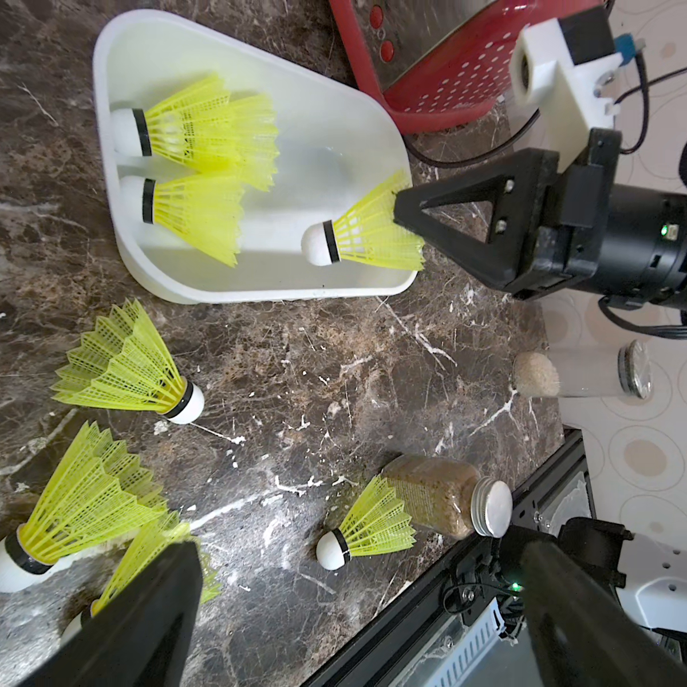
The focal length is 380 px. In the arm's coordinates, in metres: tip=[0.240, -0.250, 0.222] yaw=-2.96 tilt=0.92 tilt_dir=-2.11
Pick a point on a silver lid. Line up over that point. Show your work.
Silver lid: at (496, 509)
Where the gripper would land: (151, 470)
Gap right in the image ≈ 0.230 m
Gap up in the image ≈ -0.039 m
Image right, in the arm's axes = (cos(yaw), sin(yaw)) = (cos(-2.96), sin(-2.96)) = (-0.984, -0.181)
Image up, in the arm's axes = (-sin(yaw), cos(yaw)) = (0.181, -0.984)
Move = gap right * image right + gap up * image up = 0.230 * (-0.984, -0.181) + (-0.039) * (0.181, -0.984) = (-0.233, -0.003) m
Goal = tip + move = (0.240, -0.250) + (-0.233, -0.003) = (0.007, -0.253) m
Distance to move = sqrt((-0.233)^2 + (-0.003)^2) = 0.233 m
Lined up already (within 0.02 m)? 0.233 >= 0.02, so no
